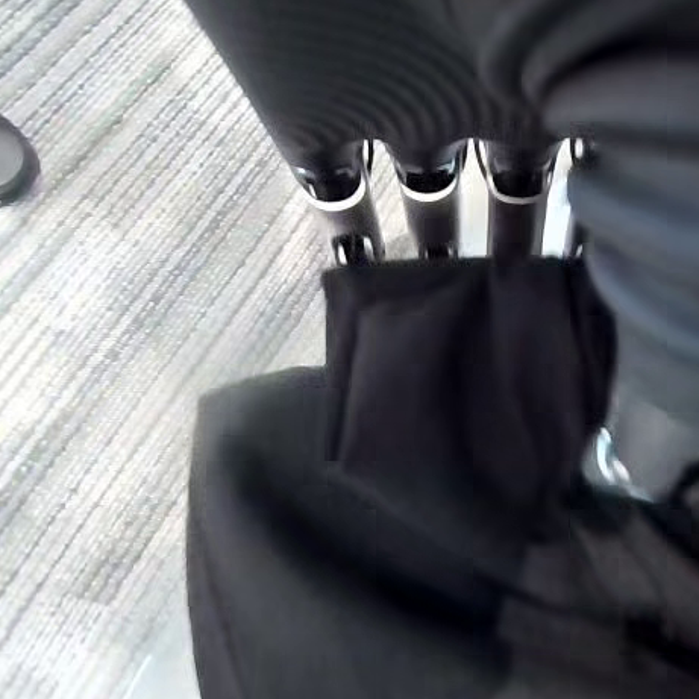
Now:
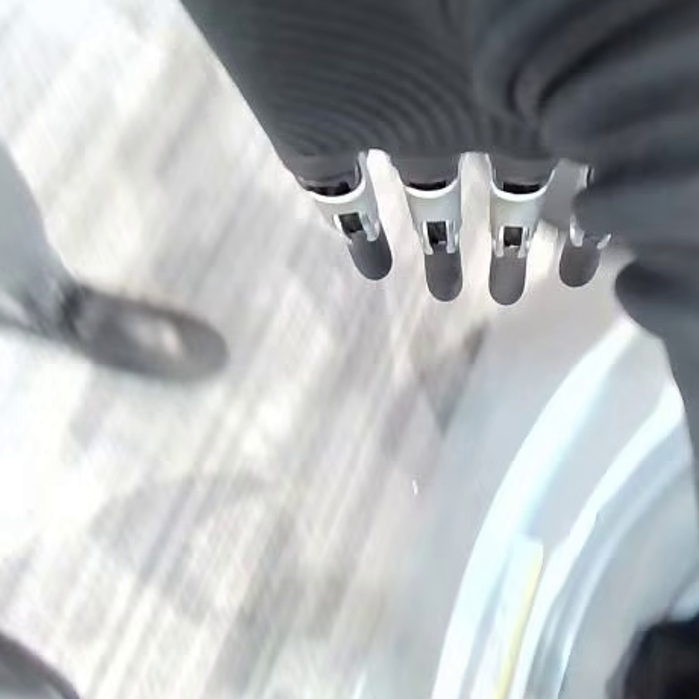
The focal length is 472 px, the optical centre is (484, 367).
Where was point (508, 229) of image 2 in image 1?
moved
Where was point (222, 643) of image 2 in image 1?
out of view
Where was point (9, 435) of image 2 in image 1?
out of view
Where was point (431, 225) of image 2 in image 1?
moved
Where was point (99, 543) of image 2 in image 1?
out of view
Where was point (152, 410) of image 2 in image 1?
out of view
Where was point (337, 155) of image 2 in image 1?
on the gripper
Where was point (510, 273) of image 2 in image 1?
moved
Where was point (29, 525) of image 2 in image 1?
out of view
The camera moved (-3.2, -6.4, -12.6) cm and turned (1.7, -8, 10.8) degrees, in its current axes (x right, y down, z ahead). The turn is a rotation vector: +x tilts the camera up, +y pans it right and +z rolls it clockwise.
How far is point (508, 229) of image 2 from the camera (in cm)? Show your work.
Match in image 1: it moved, so can't triangulate
Depth by eye ≈ 12.2 cm
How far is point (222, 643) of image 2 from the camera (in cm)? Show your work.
Match in image 1: out of view, so can't triangulate
Depth by eye ≈ 42.1 cm
